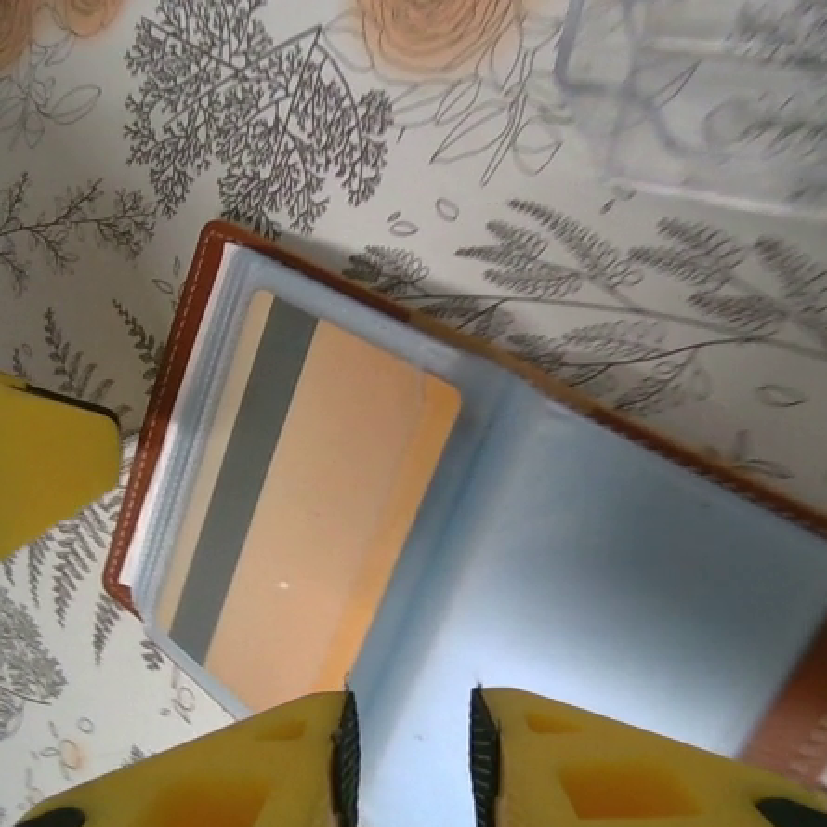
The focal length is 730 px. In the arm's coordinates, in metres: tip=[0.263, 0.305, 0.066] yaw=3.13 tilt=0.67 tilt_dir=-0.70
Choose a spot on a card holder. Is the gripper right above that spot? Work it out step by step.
Card holder: pixel (627, 558)
Spot straight below the gripper: (535, 636)
Offset right in the image ≈ 0.017 m
Offset up in the image ≈ 0.015 m
Image right, in the arm's axes = (cos(yaw), sin(yaw)) = (cos(3.13), sin(3.13)) = (-1.000, 0.012)
Image up, in the arm's axes = (-sin(yaw), cos(yaw)) = (-0.012, -1.000)
Move = offset right × image right + offset up × image up = 0.017 × (-1.000, 0.012) + 0.015 × (-0.012, -1.000) = (-0.017, -0.015) m
Target = tip + move = (0.263, 0.305) + (-0.017, -0.015) = (0.246, 0.290) m
Distance to move = √((-0.017)² + (-0.015)²) = 0.023 m
Lined up (within 0.02 m)? 0.023 ≥ 0.02, so no
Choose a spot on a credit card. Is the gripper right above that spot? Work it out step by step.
Credit card: pixel (301, 523)
Spot straight below the gripper: (535, 636)
Offset right in the image ≈ -0.050 m
Offset up in the image ≈ 0.017 m
Image right, in the arm's axes = (cos(yaw), sin(yaw)) = (cos(3.13), sin(3.13)) = (-1.000, 0.012)
Image up, in the arm's axes = (-sin(yaw), cos(yaw)) = (-0.012, -1.000)
Move = offset right × image right + offset up × image up = -0.050 × (-1.000, 0.012) + 0.017 × (-0.012, -1.000) = (0.050, -0.018) m
Target = tip + move = (0.263, 0.305) + (0.050, -0.018) = (0.313, 0.287) m
Distance to move = √(0.050² + (-0.018)²) = 0.053 m
Lined up (within 0.02 m)? 0.053 ≥ 0.02, so no
